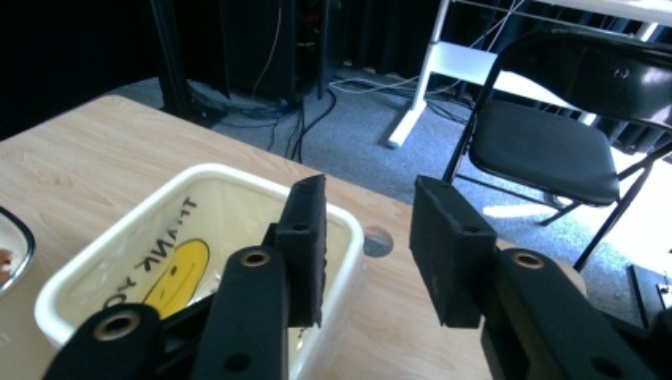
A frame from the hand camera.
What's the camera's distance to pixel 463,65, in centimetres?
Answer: 167.7 cm
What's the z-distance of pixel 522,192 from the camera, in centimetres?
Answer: 145.9 cm
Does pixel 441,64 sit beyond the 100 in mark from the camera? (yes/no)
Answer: no
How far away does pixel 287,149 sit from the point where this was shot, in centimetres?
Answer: 158.8 cm
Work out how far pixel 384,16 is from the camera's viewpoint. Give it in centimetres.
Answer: 197.5 cm
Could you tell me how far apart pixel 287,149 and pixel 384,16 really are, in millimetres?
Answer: 1030 mm
